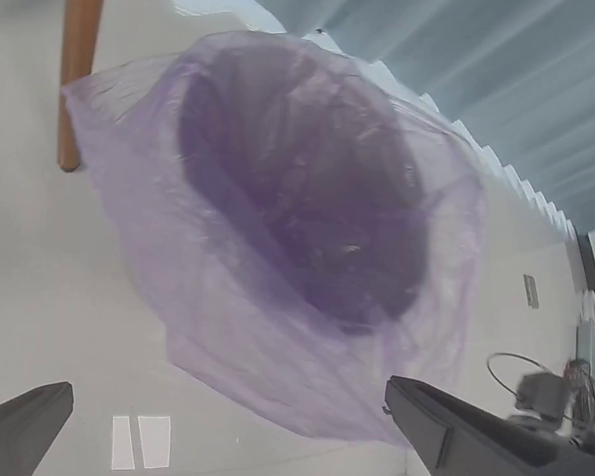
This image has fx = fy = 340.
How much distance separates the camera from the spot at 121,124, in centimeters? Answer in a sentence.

The range from the camera to the spot at 121,124 is 15.3 cm.

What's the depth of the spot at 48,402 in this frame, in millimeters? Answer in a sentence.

The spot at 48,402 lies at roughly 67 mm from the camera.

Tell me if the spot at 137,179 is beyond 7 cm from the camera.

yep

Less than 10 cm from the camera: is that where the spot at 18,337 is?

nope

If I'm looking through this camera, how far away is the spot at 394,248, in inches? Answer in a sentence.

The range from the camera to the spot at 394,248 is 10.7 in.

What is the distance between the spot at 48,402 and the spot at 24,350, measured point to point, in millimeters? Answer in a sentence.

distance from the spot at 48,402 to the spot at 24,350 is roughly 279 mm

